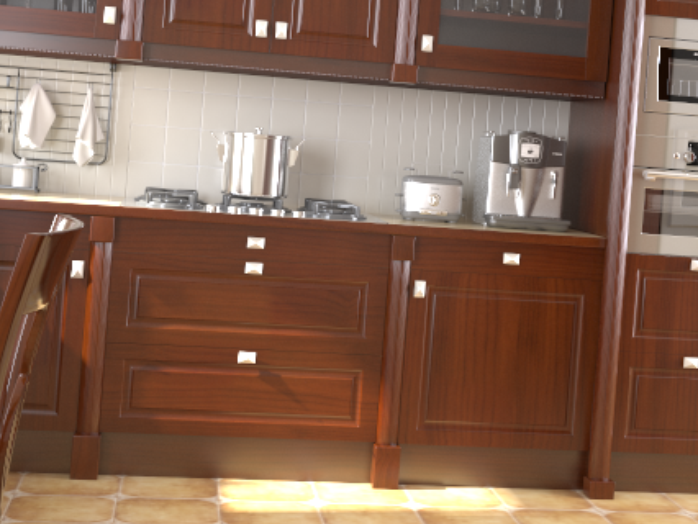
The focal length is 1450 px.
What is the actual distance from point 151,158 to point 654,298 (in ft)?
5.72

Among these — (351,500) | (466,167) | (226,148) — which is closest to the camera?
(351,500)

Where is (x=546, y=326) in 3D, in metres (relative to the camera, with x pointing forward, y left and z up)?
(4.56, -0.62, -0.20)

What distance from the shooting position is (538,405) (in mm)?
4576

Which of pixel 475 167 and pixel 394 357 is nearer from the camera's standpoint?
pixel 394 357

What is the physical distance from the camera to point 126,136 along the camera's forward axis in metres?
4.93

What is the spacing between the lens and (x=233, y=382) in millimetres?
4460

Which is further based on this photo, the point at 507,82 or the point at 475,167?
the point at 475,167

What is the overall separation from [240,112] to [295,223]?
726mm

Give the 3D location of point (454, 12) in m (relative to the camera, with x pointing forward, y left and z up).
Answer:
(4.56, -0.34, 0.79)

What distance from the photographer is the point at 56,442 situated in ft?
14.6

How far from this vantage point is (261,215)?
14.4 feet

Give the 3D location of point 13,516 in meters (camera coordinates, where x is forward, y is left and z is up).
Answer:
(3.95, 0.88, -0.67)

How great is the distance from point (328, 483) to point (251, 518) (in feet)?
1.62

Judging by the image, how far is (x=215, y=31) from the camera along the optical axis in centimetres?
448

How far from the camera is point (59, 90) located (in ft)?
16.1

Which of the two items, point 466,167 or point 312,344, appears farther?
point 466,167

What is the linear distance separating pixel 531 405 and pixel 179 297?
3.76ft

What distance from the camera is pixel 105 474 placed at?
4464 mm

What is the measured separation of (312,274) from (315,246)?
86mm

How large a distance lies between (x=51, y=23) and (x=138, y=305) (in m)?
0.89

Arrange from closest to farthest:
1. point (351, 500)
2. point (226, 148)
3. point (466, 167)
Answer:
point (351, 500)
point (226, 148)
point (466, 167)

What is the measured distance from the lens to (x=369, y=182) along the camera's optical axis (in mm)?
5035
